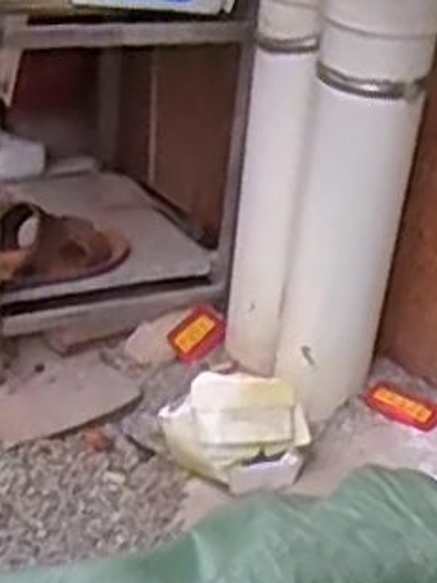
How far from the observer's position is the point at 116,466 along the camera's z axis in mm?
1252

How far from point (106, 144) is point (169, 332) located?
434 mm

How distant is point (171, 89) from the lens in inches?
65.29

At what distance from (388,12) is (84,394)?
21.69 inches

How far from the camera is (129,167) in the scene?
1.732 meters

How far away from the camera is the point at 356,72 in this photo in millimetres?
1107

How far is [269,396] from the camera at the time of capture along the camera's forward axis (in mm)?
1166

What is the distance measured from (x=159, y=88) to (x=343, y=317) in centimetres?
57.2

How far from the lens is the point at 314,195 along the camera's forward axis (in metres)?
1.212

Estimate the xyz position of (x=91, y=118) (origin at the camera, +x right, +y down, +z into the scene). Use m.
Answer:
(-0.187, -0.252, 1.724)

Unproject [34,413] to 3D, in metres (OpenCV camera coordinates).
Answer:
(-0.211, 0.140, 1.300)

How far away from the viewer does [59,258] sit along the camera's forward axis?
1.379m

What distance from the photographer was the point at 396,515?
906mm

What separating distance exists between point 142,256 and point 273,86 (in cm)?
34.9

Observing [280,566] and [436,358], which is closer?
[280,566]

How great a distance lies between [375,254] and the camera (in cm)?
121.3

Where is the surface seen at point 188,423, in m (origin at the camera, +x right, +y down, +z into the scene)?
(-0.032, 0.137, 1.178)

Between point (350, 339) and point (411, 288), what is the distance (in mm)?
95

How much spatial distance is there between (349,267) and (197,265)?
0.351 m
